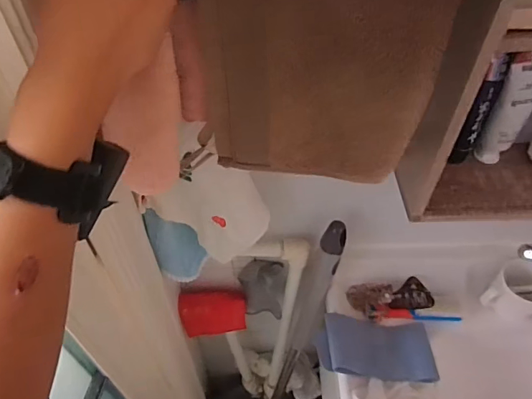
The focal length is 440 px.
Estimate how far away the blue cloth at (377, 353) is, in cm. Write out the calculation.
Endpoints: (316, 343), (434, 357)
Physical span ≈ 18.7 cm
Span in the image = √((434 - 316)² + (357 - 343)²) = 119 px
Depth = focal length × physical span / span in the image = 440 × 18.7 / 119 = 69.1 cm
